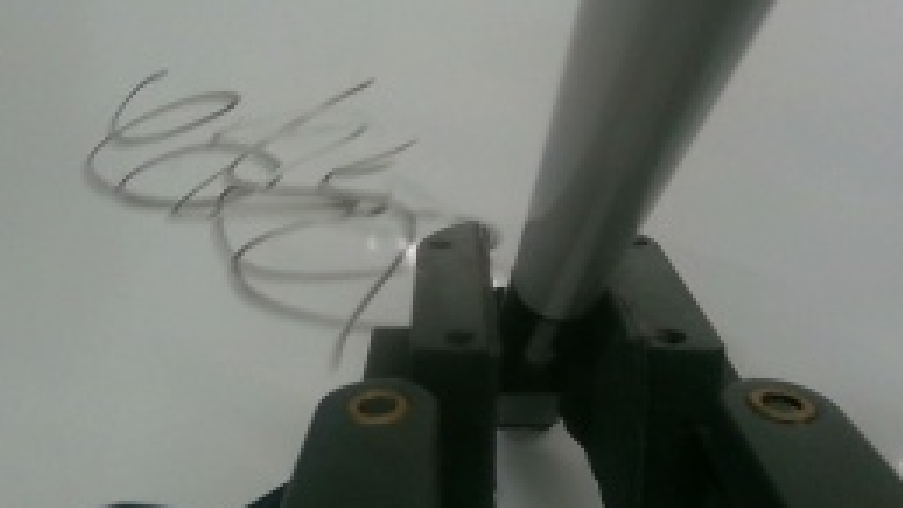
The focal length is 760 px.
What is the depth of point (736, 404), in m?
0.070
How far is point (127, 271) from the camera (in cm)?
15.8
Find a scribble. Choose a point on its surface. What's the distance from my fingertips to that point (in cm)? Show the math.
Where the fingertips would meet: pixel (524, 289), depth ≈ 11.2 cm
Scribble: pixel (232, 169), depth ≈ 15.6 cm
Ahead = object depth - fingertip depth = 15.6 - 11.2 = 4.4 cm
Right of the fingertips ≈ -5.6 cm
Down from the fingertips ≈ -2.2 cm
Straight-line distance = sqrt(ahead^2 + right^2 + down^2) = sqrt(4.4^2 + (-5.6)^2 + (-2.2)^2) = 7.5 cm
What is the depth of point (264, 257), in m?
0.147
